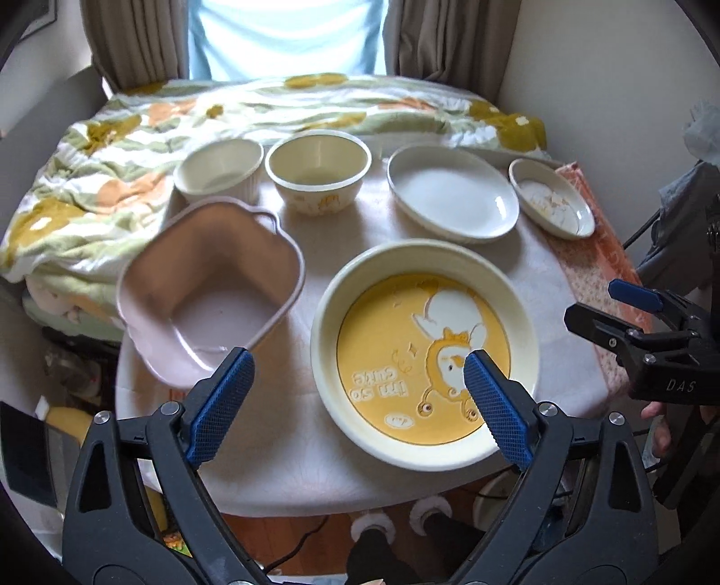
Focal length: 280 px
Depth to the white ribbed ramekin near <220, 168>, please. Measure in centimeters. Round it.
33
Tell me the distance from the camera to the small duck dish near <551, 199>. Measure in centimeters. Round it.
40
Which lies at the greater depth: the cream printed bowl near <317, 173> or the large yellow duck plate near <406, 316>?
cream printed bowl
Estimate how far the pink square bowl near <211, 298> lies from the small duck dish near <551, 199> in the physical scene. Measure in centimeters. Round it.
54
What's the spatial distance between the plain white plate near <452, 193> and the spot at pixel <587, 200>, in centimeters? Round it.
28
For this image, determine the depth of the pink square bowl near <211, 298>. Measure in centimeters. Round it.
25
